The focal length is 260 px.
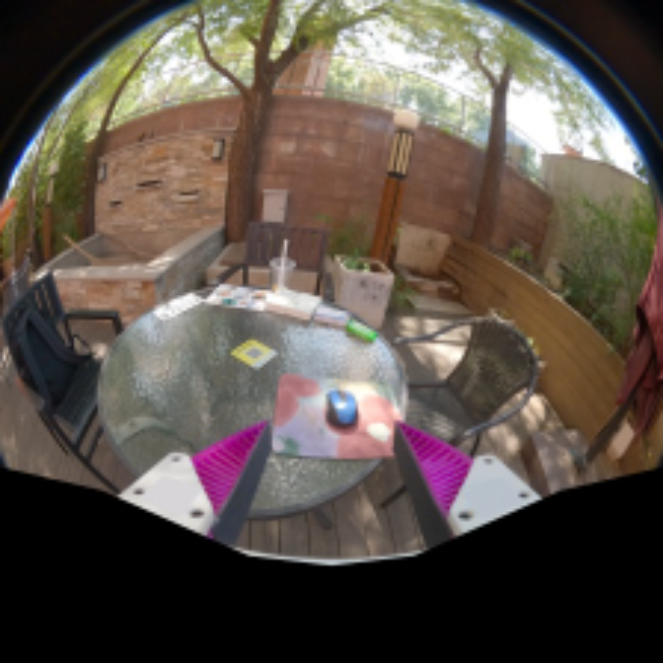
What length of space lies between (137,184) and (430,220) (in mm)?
4521

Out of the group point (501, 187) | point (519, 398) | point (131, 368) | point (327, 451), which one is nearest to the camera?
point (327, 451)

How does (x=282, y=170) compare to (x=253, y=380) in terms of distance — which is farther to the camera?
(x=282, y=170)

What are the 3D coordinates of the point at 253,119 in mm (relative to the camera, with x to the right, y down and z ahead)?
(-963, -2574, 2232)

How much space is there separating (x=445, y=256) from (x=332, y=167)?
2.162m

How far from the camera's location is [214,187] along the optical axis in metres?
2.770

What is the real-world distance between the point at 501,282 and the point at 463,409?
7.251ft

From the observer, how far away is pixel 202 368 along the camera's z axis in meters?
0.534

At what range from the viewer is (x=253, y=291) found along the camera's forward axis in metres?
0.884

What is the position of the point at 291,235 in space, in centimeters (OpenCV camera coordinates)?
(-23.6, -55.8, 143.3)

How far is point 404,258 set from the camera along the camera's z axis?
12.068 ft

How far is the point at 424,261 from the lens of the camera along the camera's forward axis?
372.3 cm

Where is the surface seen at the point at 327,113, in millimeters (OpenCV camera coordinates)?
(-66, -2926, 2556)

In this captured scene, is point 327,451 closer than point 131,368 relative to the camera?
Yes

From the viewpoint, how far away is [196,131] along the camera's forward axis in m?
2.260

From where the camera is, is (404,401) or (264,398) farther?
(404,401)

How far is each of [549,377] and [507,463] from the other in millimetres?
1185

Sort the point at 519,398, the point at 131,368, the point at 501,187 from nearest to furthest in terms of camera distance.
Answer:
the point at 131,368 → the point at 519,398 → the point at 501,187

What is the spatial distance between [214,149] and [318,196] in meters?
1.600

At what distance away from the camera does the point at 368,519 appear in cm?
89.1

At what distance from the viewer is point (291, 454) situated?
40.2cm

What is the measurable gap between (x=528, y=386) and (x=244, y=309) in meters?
1.059

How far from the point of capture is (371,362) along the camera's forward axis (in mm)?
659
